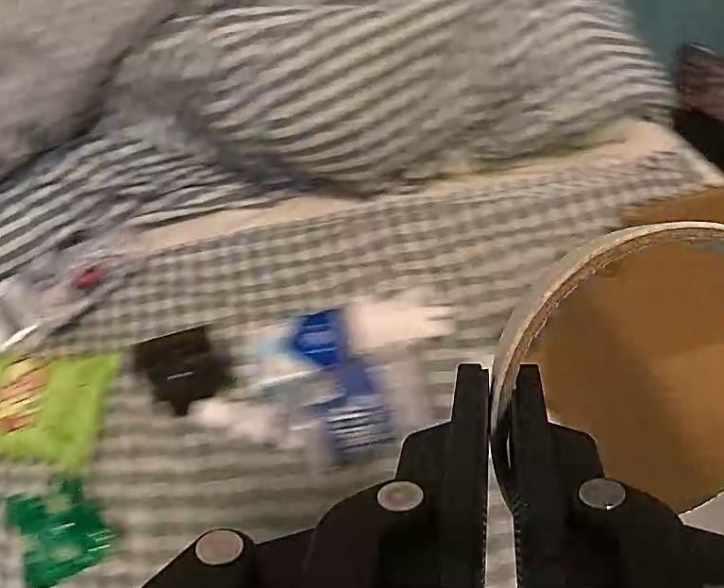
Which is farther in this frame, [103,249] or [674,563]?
[103,249]

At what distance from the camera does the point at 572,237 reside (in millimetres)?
483

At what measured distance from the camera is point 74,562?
330 mm

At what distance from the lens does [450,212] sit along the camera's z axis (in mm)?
523

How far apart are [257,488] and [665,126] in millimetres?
603

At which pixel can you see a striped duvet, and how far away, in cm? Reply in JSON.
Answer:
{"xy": [289, 33], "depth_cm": 44.7}

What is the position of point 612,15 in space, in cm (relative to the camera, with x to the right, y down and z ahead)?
(28.6, -33.1, 58.6)

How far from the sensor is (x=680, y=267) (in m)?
0.328

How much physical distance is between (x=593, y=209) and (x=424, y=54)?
21.2cm

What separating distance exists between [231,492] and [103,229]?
290 millimetres

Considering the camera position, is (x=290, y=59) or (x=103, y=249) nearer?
(x=290, y=59)

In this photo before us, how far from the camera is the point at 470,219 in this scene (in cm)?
51.5

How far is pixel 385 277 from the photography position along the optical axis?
490 mm

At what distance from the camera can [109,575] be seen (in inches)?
13.06

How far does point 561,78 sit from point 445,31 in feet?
0.431

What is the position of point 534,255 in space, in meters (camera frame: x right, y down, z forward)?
(0.146, -0.032, 0.480)

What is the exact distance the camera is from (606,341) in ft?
1.139

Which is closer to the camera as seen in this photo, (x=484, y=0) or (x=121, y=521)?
(x=121, y=521)

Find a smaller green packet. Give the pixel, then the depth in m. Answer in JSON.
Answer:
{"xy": [58, 533], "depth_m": 0.332}
